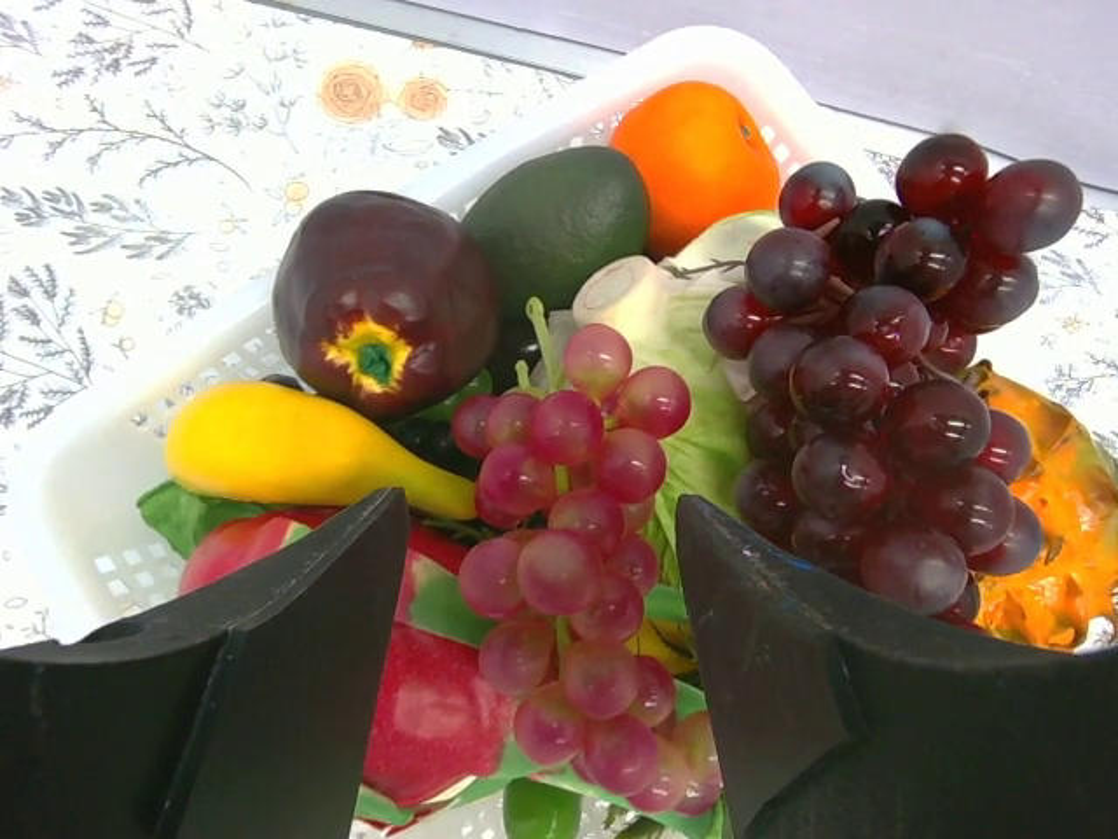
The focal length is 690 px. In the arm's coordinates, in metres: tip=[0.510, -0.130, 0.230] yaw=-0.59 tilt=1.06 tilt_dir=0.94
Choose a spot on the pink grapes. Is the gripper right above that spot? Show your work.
Pink grapes: at (577, 455)
Going straight down, the gripper lands at: (535, 512)
Gap right in the picture ~ 0.010 m
Gap up in the picture ~ 0.014 m
Picture right, in the arm's axes = (cos(yaw), sin(yaw)) = (cos(-0.59), sin(-0.59)) = (0.831, -0.556)
Picture up, in the arm's axes = (-sin(yaw), cos(yaw)) = (0.556, 0.831)
Move = gap right * picture right + gap up * picture up = 0.010 * (0.831, -0.556) + 0.014 * (0.556, 0.831) = (0.016, 0.006) m
New position = tip + move = (0.510, -0.130) + (0.016, 0.006) = (0.526, -0.124) m
Length of the move = sqrt(0.016**2 + 0.006**2) = 0.017 m
Lined up (within 0.02 m)? 0.017 < 0.02, so yes
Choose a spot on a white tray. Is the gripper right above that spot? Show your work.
White tray: at (105, 526)
Going straight down, the gripper lands at: (535, 512)
Gap right in the picture ~ -0.163 m
Gap up in the picture ~ -0.002 m
Picture right, in the arm's axes = (cos(yaw), sin(yaw)) = (cos(-0.59), sin(-0.59)) = (0.831, -0.556)
Picture up, in the arm's axes = (-sin(yaw), cos(yaw)) = (0.556, 0.831)
Move = gap right * picture right + gap up * picture up = -0.163 * (0.831, -0.556) + (-0.002) * (0.556, 0.831) = (-0.137, 0.089) m
New position = tip + move = (0.510, -0.130) + (-0.137, 0.089) = (0.373, -0.041) m
Length of the move = sqrt((-0.137)**2 + 0.089**2) = 0.163 m
Lined up (within 0.02 m)? 0.163 >= 0.02, so no
